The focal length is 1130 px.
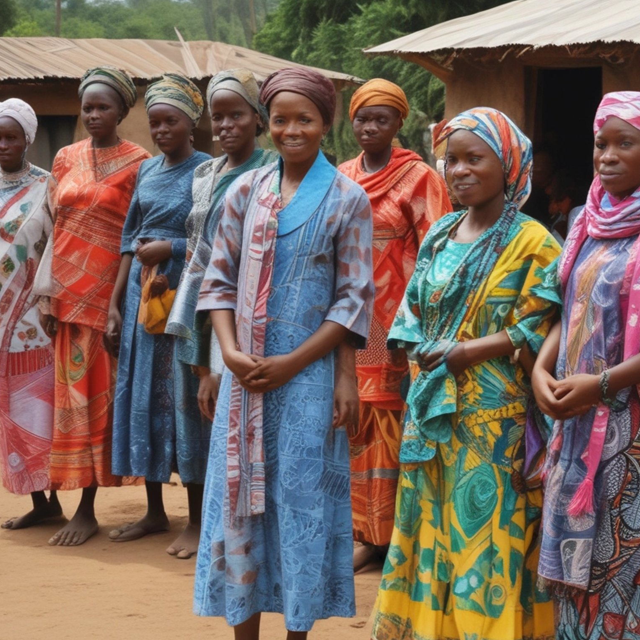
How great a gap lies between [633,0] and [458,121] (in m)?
5.24

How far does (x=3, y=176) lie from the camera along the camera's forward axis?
590cm

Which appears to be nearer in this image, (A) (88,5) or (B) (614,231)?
(B) (614,231)

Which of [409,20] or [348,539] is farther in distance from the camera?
[409,20]

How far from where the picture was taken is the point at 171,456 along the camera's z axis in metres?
5.53

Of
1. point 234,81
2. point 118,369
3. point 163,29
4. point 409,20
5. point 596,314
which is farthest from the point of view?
point 163,29

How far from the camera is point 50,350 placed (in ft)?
19.5

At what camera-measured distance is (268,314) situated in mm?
3637

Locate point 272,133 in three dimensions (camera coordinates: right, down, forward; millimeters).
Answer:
(-154, -607, 3697)

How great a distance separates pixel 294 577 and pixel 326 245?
3.46ft

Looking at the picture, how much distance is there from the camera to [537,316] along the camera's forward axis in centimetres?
340

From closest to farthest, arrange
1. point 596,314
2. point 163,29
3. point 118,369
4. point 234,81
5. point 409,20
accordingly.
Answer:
point 596,314, point 234,81, point 118,369, point 409,20, point 163,29

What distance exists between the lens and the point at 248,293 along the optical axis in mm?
3625

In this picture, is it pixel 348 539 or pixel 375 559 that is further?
pixel 375 559

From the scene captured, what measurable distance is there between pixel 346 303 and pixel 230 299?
39 centimetres

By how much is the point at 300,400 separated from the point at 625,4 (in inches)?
219

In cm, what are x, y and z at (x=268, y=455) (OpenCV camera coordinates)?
(-16, 43, 362)

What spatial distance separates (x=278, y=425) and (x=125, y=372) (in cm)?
213

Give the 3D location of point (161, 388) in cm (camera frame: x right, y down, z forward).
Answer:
(-77, 33, 554)

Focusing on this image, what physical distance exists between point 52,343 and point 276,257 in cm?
265

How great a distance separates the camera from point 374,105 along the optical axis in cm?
506

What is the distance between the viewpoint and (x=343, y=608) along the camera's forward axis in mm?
3665

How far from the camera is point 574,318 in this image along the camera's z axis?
3.28m
